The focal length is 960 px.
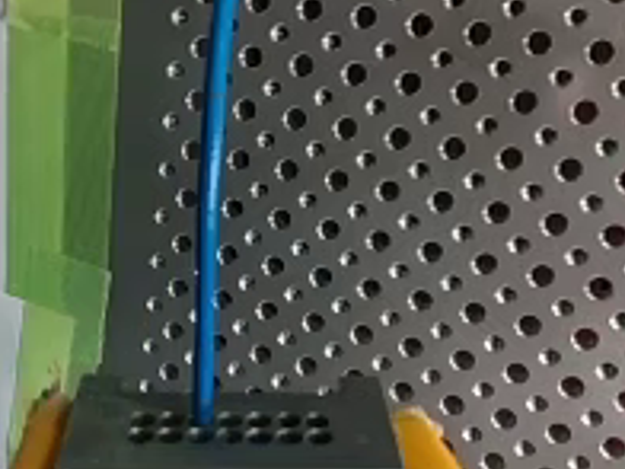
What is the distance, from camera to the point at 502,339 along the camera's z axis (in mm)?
375

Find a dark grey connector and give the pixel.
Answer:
[231,448]

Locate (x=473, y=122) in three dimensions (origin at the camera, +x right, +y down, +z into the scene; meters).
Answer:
(0.057, -0.039, 0.352)

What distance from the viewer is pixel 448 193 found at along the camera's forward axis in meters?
0.362

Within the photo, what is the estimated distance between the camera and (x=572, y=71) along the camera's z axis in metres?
0.339

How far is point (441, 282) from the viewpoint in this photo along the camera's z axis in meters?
0.371

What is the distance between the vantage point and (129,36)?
376 mm

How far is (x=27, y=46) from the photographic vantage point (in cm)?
38.9

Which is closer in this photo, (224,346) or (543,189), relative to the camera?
(543,189)

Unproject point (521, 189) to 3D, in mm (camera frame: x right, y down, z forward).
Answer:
(74, -16, 354)

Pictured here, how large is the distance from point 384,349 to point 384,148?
3.17 inches

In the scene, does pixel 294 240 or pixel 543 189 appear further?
pixel 294 240

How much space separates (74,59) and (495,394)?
0.213 m

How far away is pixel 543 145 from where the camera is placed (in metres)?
0.350

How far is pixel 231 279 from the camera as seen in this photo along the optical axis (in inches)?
15.52

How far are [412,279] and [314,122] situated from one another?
0.232ft

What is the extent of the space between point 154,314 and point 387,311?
101mm

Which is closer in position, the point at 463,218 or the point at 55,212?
the point at 463,218
